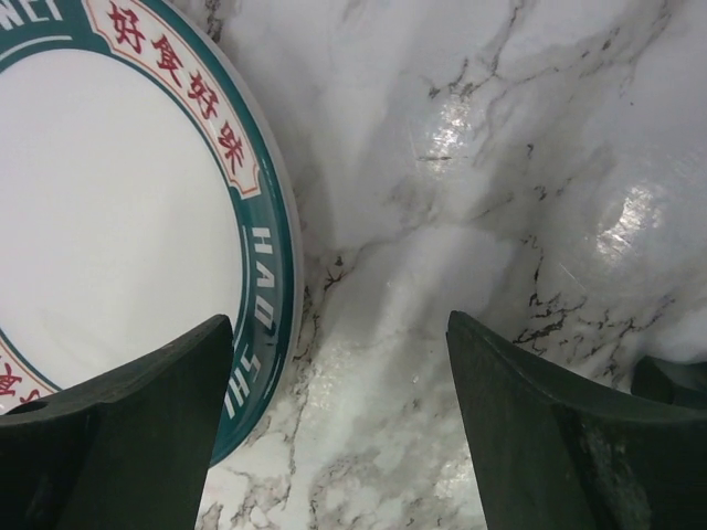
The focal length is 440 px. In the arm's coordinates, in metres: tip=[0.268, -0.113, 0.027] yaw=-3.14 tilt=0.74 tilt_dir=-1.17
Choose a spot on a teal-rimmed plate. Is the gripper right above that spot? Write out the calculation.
Teal-rimmed plate: pixel (148, 218)
Where the gripper would land: (353, 312)
Offset right in the image ≈ -0.078 m
Offset up in the image ≈ 0.035 m
Image right, in the arm's axes = (cos(yaw), sin(yaw)) = (cos(-3.14), sin(-3.14)) = (-1.000, -0.002)
Image up, in the arm's axes = (-sin(yaw), cos(yaw)) = (0.002, -1.000)
Move = offset right * image right + offset up * image up = -0.078 * (-1.000, -0.002) + 0.035 * (0.002, -1.000) = (0.078, -0.035) m
New position = tip + move = (0.268, -0.113) + (0.078, -0.035) = (0.346, -0.148) m
Length of the move = sqrt(0.078^2 + (-0.035)^2) = 0.085 m
Lined up (within 0.02 m)? 0.085 >= 0.02, so no
